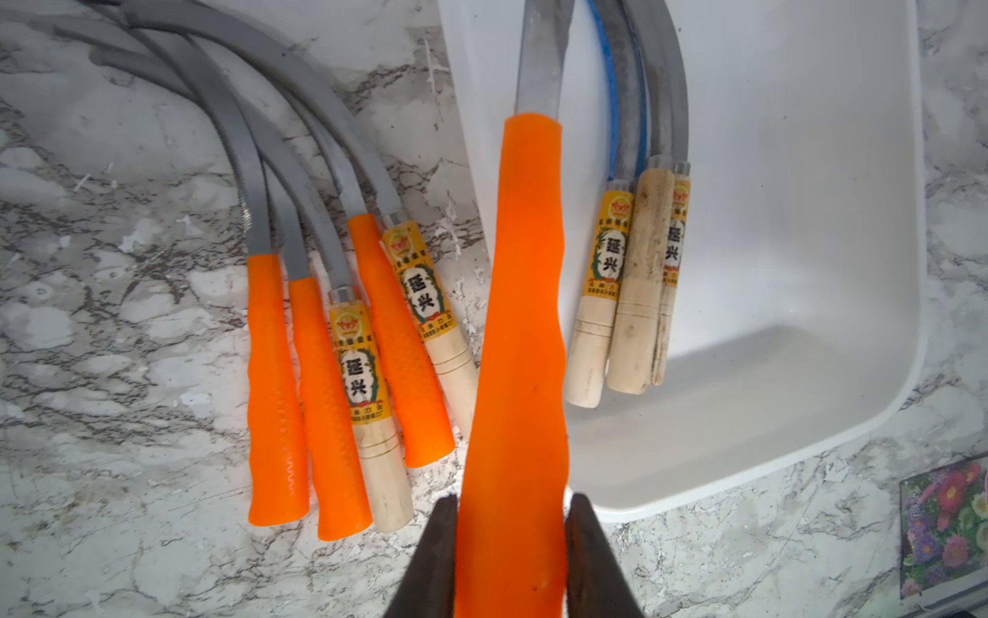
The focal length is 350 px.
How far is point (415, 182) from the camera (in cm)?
21.4
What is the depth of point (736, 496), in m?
0.284
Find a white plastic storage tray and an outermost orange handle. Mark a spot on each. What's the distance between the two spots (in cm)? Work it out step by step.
White plastic storage tray: pixel (797, 348), depth: about 24.4 cm
Outermost orange handle: pixel (337, 477), depth: about 20.4 cm
Gap in the image plane: about 31.3 cm
Depth gap = 24.4 - 20.4 = 4.0 cm
Total distance = sqrt(gap in the image plane^2 + depth gap^2) = sqrt(31.3^2 + 4.0^2) = 31.6 cm
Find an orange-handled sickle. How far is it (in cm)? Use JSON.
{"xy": [420, 408], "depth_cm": 21.1}
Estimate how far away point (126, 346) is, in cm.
19.2
